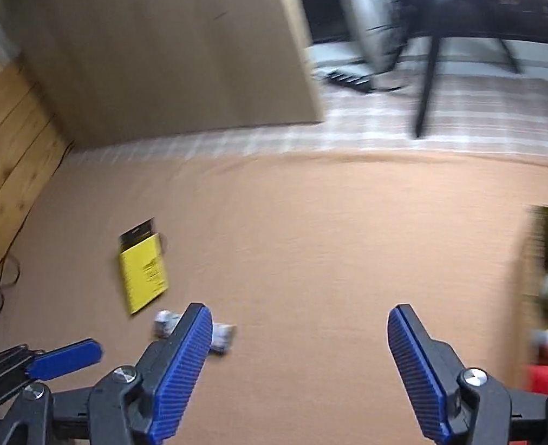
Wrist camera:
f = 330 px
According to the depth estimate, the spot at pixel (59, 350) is 17.7 centimeters from the camera.
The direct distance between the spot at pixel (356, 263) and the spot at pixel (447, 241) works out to 7.4 centimeters.
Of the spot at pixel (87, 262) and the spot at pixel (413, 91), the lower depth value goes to the spot at pixel (413, 91).
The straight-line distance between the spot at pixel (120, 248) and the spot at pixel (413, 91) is 39.5 centimeters.
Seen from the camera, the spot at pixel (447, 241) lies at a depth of 23.1 centimeters.
